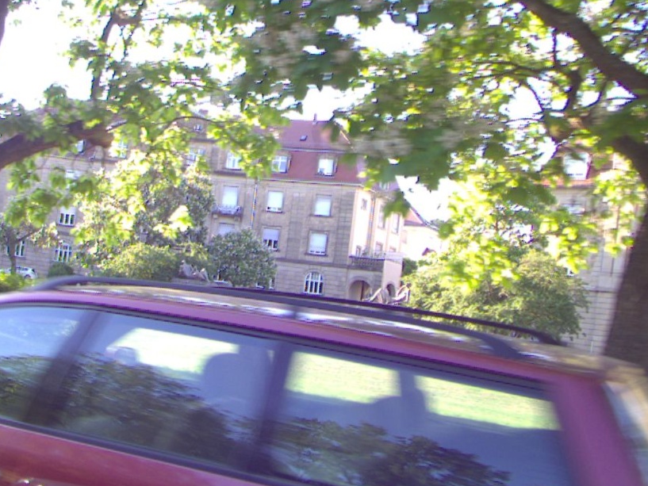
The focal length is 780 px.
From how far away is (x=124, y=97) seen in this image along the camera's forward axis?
10.3m

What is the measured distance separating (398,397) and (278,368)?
2.16 ft

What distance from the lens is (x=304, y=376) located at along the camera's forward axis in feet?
7.66

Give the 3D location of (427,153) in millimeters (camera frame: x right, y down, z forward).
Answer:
(761, -650, 6189)

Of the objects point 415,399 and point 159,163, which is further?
point 159,163

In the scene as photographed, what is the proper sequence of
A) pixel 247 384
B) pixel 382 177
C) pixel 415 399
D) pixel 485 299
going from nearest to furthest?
pixel 415 399 < pixel 247 384 < pixel 382 177 < pixel 485 299

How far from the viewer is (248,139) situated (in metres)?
14.6

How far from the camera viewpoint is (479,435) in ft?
10.9

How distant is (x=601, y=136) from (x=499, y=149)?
2.98 feet

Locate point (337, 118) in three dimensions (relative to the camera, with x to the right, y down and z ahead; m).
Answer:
(0.10, -1.05, 7.06)

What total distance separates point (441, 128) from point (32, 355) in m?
4.51

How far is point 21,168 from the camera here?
1323 cm

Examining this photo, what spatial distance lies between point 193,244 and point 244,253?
25.7 feet

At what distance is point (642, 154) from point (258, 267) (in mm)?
58883

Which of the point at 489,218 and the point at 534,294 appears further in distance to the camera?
the point at 534,294

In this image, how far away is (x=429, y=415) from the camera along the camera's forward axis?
2936 mm

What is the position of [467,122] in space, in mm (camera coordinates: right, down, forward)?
(1104, -909, 6448)

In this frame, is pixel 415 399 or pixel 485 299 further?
pixel 485 299

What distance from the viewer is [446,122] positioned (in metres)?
6.84

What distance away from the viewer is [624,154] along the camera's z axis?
8580 mm

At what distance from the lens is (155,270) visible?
178 feet

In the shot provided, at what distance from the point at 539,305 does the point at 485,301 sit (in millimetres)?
3109

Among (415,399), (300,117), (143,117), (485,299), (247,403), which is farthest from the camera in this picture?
(485,299)
